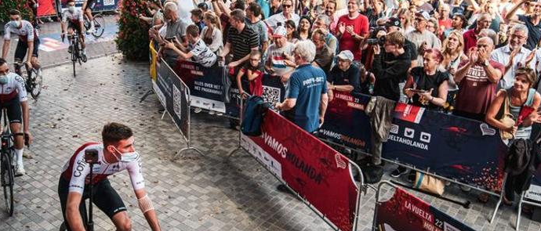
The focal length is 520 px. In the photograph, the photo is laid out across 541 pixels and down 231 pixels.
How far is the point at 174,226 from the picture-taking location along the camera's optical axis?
6256 millimetres

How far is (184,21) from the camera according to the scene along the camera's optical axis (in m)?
10.2

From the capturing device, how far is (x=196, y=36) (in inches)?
351

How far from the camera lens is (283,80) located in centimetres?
827

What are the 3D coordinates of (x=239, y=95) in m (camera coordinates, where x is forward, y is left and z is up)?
(8.67, 0.53, 0.34)

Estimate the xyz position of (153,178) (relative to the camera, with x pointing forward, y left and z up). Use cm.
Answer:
(744, 172, -93)

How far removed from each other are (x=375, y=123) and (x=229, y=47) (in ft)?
10.8

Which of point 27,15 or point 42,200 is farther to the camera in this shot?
point 27,15

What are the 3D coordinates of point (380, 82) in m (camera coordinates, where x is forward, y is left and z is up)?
(7.54, -1.57, 0.47)

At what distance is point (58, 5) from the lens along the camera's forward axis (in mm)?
20181

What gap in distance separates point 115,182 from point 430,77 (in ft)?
15.2

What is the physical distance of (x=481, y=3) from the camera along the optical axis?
12.4 meters

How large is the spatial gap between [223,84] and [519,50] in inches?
187

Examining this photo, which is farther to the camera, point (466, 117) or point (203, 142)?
point (203, 142)

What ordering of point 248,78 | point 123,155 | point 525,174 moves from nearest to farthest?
point 123,155
point 525,174
point 248,78

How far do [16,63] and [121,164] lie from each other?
24.4ft

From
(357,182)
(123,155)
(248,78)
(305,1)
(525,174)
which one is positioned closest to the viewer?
(123,155)

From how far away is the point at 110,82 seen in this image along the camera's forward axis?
11850mm

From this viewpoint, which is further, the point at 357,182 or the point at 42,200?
the point at 42,200

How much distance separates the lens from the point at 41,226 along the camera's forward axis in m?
6.07

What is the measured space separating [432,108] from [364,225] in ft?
6.63

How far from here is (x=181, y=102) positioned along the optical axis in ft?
26.3

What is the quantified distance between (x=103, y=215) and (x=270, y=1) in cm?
866
